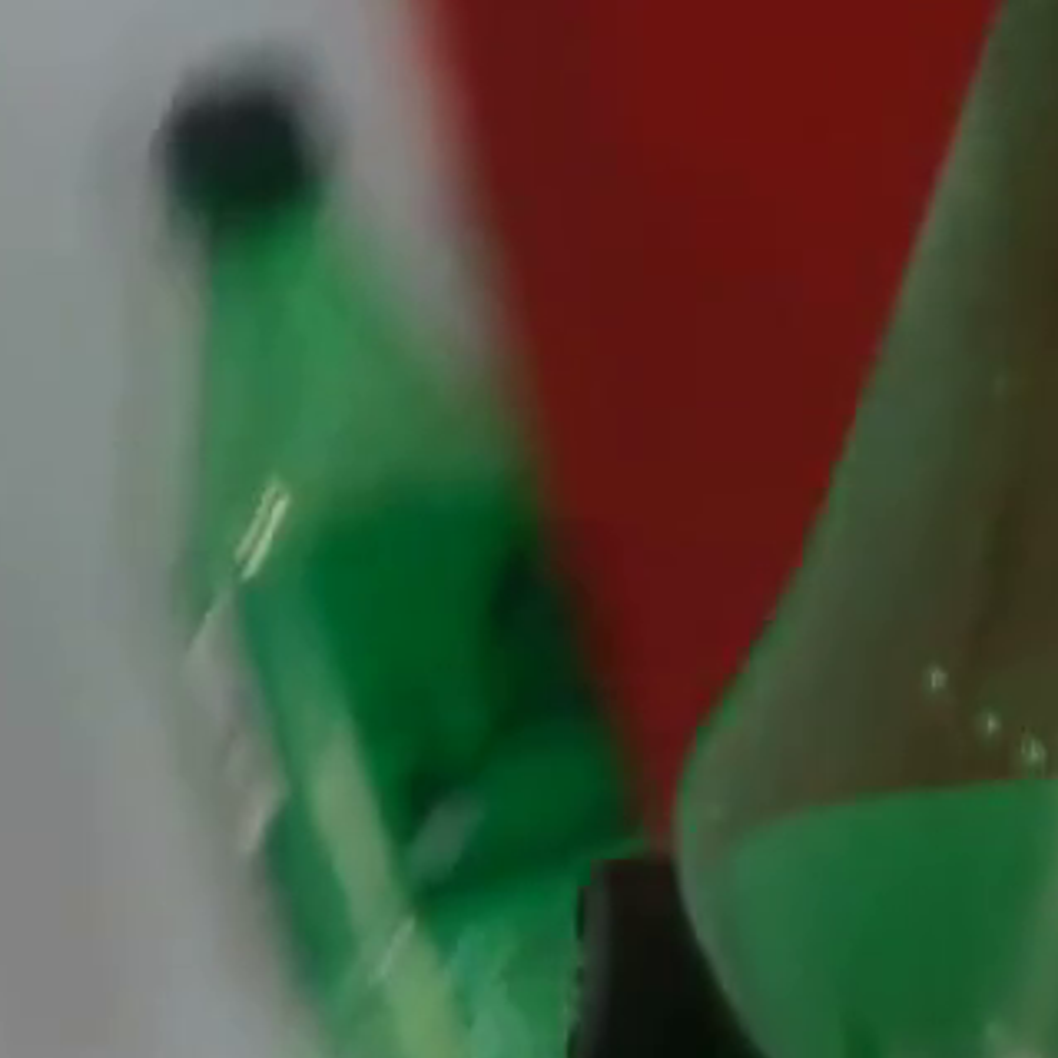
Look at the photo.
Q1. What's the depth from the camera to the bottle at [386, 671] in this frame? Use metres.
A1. 0.307 metres

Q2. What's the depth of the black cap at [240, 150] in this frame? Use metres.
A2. 0.352 metres

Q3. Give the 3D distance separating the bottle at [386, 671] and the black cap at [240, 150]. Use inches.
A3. 3.9 inches

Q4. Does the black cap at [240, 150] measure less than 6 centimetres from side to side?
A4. yes

